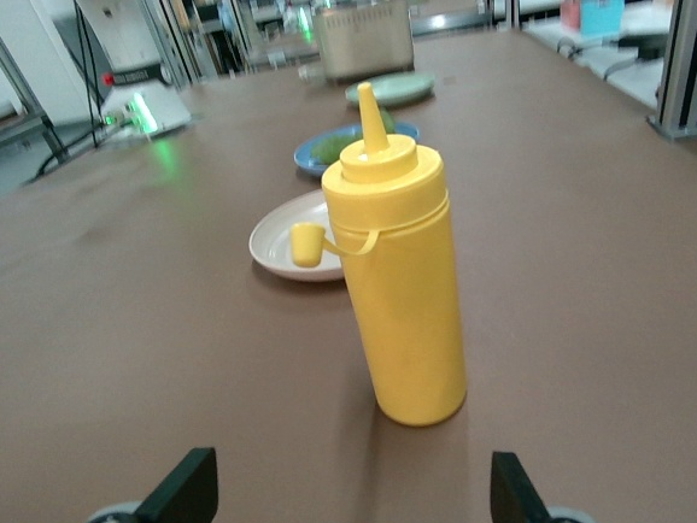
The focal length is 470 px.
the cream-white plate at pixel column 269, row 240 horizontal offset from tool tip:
0.12 metres left
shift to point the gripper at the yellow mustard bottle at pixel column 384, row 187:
0.01 metres right / 0.10 metres up
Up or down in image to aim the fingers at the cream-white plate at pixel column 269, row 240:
up
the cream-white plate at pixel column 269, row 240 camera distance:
0.53 metres
